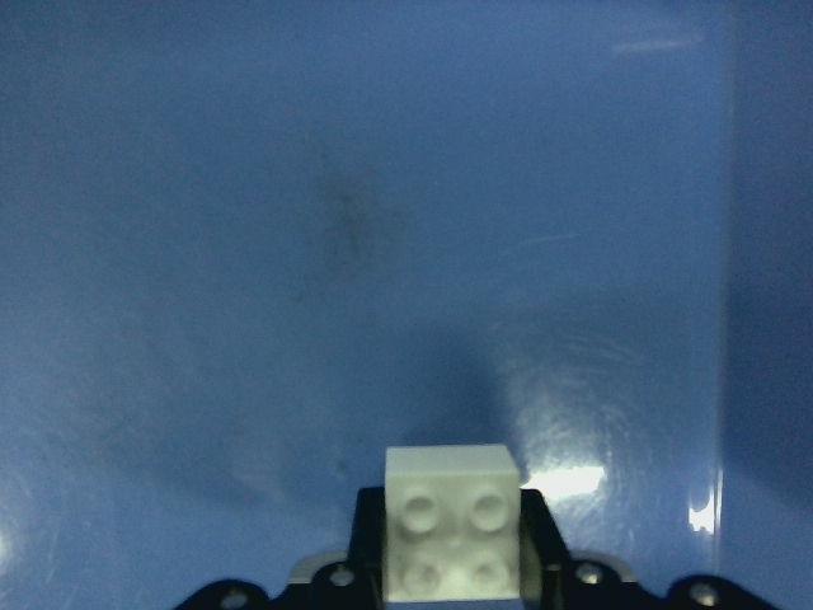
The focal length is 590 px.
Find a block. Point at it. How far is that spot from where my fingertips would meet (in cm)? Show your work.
Where the fingertips would meet: at (455, 518), depth ≈ 16.0 cm
Block: at (450, 494), depth ≈ 14.0 cm
Ahead = object depth − fingertip depth = 14.0 − 16.0 = -2.0 cm
Right of the fingertips ≈ -0.3 cm
Down from the fingertips ≈ -1.3 cm
Total distance = √(ahead² + right² + down²) = √((-2.0)² + (-0.3)² + (-1.3)²) = 2.4 cm
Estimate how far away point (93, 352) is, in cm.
15.3
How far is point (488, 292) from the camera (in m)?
0.16
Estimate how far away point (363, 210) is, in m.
0.16
